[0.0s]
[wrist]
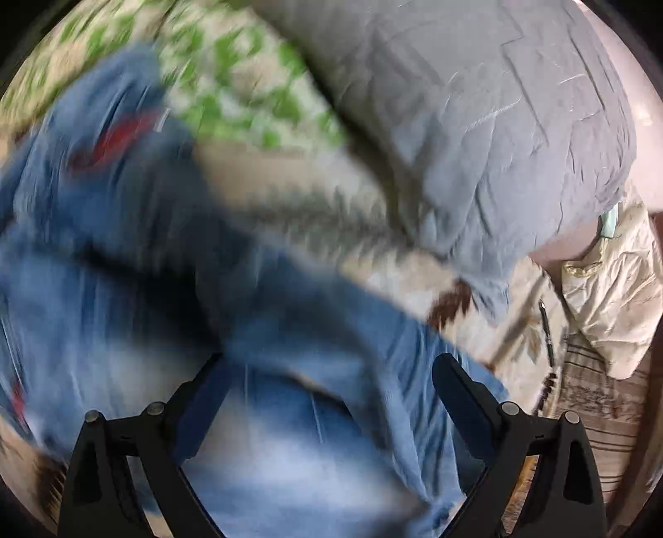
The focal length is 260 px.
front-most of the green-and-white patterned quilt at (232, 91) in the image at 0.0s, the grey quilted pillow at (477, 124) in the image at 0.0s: The grey quilted pillow.
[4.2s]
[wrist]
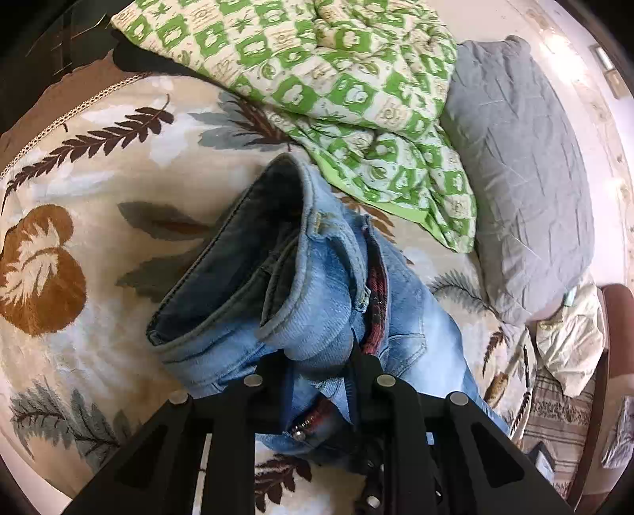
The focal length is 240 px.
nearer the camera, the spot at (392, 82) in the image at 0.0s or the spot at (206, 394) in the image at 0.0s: The spot at (206, 394) in the image at 0.0s.
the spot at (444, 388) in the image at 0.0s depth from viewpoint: 95 millimetres.
